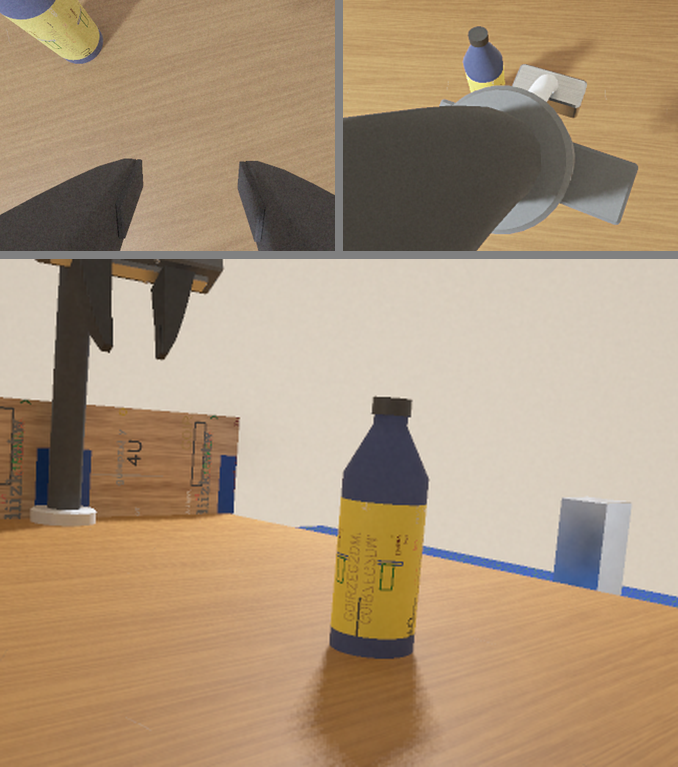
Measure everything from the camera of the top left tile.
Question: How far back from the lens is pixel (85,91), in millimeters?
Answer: 323mm

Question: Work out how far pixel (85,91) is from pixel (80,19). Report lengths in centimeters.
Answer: 9.9cm

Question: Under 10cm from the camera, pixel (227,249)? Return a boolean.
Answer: false

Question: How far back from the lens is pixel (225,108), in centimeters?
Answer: 30.6cm

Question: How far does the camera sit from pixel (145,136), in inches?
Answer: 12.3in

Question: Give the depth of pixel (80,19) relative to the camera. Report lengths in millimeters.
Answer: 257mm

